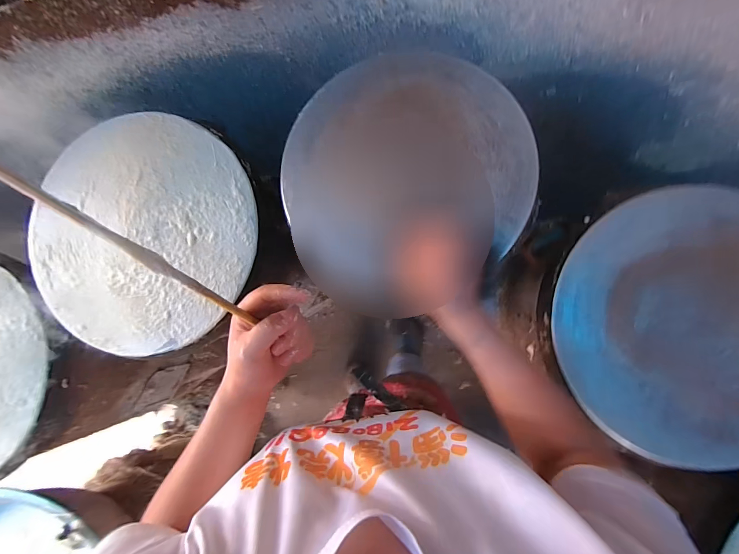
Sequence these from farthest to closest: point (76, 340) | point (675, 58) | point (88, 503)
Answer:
1. point (88, 503)
2. point (675, 58)
3. point (76, 340)

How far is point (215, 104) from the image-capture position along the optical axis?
719 millimetres

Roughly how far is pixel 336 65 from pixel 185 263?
0.473 meters

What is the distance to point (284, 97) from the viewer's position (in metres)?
0.738

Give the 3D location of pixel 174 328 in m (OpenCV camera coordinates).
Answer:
(-0.299, 0.079, 0.512)

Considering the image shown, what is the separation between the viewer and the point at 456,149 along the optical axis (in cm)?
49.0

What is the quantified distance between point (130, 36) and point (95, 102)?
0.162 metres

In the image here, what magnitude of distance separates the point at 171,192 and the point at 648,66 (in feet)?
2.786

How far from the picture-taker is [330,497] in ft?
0.816

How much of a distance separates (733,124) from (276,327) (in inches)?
37.34

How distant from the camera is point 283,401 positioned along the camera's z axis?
4.575ft

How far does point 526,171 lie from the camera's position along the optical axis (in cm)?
47.9

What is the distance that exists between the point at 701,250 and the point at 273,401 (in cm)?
138.4

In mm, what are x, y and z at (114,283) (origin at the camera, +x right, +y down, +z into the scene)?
(-391, 10, 515)

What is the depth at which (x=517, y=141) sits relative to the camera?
1.597ft

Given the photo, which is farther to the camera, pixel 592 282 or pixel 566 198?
pixel 566 198

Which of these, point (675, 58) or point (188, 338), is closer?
point (188, 338)

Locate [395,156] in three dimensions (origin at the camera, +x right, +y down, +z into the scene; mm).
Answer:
(38, -178, 495)

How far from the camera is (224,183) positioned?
51.4 centimetres

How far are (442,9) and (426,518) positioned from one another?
2.251 feet

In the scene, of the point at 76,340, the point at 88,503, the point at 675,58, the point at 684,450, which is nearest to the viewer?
the point at 684,450

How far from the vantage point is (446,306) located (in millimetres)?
421
